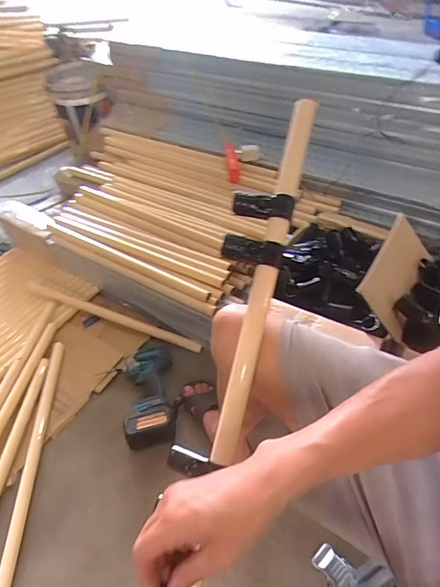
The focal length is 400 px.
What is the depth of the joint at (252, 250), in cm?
52.0
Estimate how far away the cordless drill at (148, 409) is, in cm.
99.9
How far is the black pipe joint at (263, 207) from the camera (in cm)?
53.8
